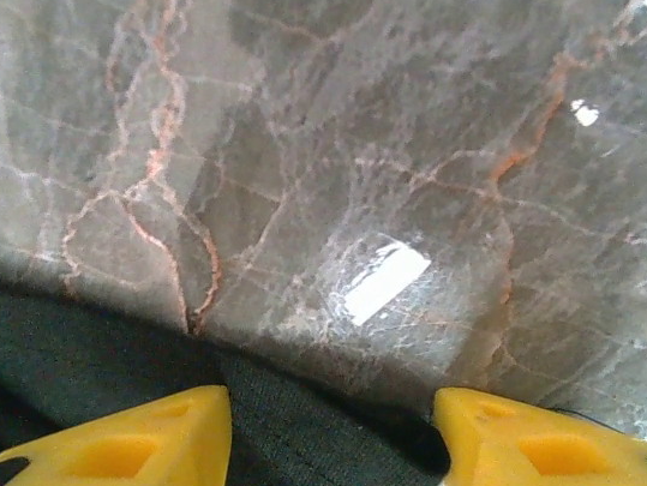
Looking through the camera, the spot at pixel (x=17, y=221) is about 81 mm away.
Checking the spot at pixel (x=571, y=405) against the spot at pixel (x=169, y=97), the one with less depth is the spot at pixel (x=169, y=97).
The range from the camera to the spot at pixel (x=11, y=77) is 65 mm.
